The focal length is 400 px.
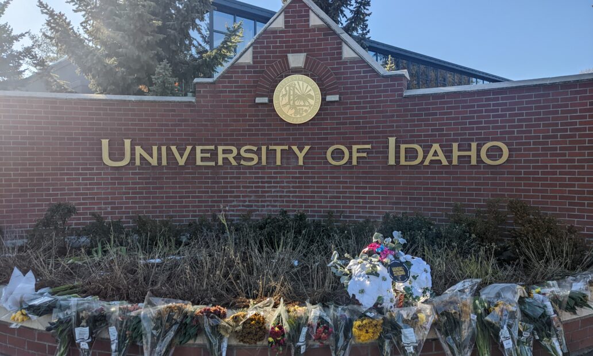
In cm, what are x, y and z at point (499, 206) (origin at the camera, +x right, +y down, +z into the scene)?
(293, 42, 584)

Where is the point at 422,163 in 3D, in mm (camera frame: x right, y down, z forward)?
(2014, -234, 6449)

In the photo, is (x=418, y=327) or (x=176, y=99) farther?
(x=176, y=99)

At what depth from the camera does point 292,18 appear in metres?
6.90

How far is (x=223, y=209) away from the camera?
6.97 metres

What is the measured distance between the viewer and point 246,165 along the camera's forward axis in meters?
6.96

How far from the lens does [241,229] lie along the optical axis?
20.4ft

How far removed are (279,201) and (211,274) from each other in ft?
9.52

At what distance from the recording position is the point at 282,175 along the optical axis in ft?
22.7

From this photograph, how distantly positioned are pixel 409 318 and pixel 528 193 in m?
3.82

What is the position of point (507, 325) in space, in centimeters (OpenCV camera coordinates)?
(163, 114, 312)

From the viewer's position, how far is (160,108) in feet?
22.8

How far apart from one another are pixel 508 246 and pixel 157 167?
5.56 metres

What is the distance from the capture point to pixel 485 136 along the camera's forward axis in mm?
6102

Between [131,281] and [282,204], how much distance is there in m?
3.23

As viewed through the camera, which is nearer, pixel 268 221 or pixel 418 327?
pixel 418 327

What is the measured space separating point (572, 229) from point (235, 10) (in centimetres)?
1639

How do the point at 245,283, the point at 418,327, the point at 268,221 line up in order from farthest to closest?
1. the point at 268,221
2. the point at 245,283
3. the point at 418,327

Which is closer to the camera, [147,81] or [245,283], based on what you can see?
[245,283]

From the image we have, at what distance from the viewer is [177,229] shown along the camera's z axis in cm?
640

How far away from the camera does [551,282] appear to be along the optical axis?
393cm

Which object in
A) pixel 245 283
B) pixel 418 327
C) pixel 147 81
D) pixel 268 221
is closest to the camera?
pixel 418 327

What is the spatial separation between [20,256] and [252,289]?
3158mm
